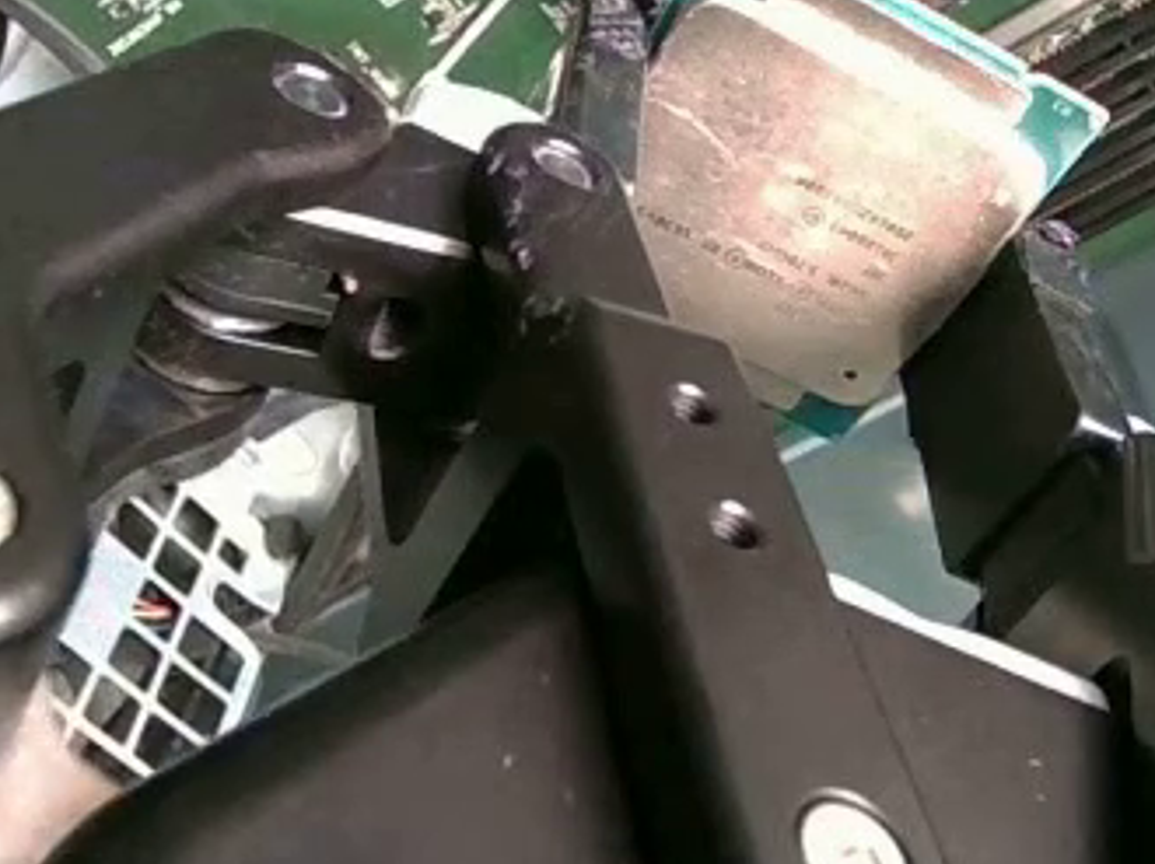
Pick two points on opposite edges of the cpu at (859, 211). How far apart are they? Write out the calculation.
Physical size ≈ 4.0 cm
Endpoints: (645, 89), (976, 278)
Size in the image = √((976 - 645)² + (278 - 89)²) = 381 px
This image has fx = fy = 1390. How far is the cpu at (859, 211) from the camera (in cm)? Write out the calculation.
Distance from the camera = focal length × physical size / size in the image = 1390 × 4.0 / 381 = 14.6 cm
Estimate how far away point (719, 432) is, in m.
0.09
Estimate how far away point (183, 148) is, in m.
0.09
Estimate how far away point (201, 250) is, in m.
0.09
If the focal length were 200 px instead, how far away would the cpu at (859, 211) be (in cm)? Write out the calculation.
Distance from the camera = focal length × physical size / size in the image = 200 × 4.0 / 381 = 2.1 cm
